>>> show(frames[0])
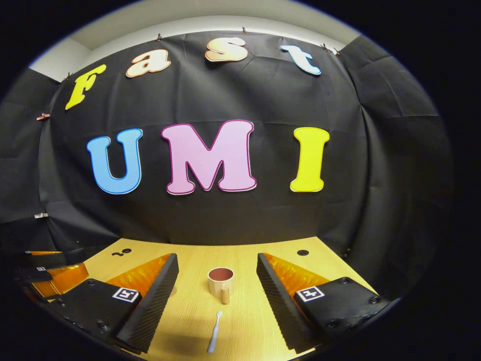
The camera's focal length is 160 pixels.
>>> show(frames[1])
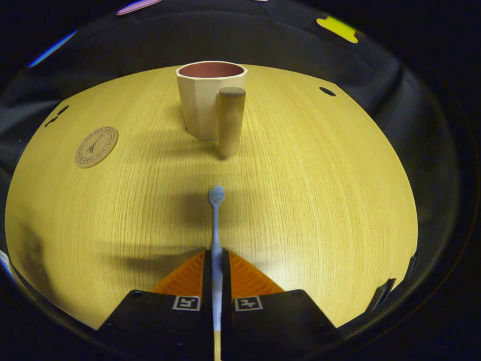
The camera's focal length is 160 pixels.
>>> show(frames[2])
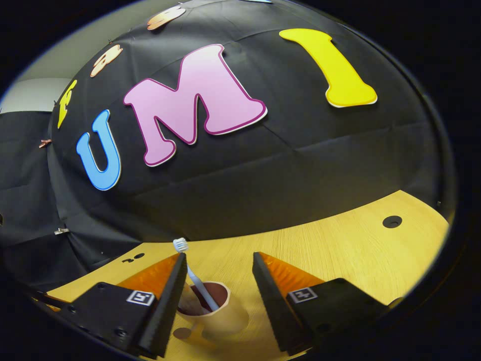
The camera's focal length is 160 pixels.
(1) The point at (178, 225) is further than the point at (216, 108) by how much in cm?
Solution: 17 cm
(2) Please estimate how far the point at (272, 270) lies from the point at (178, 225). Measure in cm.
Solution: 47 cm
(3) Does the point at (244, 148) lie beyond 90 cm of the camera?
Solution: no
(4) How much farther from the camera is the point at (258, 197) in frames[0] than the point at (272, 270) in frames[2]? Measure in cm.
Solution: 54 cm
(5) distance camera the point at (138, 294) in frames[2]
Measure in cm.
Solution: 5 cm
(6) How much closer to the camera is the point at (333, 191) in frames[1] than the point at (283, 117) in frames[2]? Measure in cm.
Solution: 13 cm
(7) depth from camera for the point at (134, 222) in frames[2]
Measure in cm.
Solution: 55 cm
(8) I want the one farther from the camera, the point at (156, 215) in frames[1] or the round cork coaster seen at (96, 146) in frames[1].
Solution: the round cork coaster seen at (96, 146) in frames[1]
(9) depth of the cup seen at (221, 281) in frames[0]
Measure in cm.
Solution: 34 cm
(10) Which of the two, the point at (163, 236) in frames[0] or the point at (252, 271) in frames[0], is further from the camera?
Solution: the point at (163, 236) in frames[0]
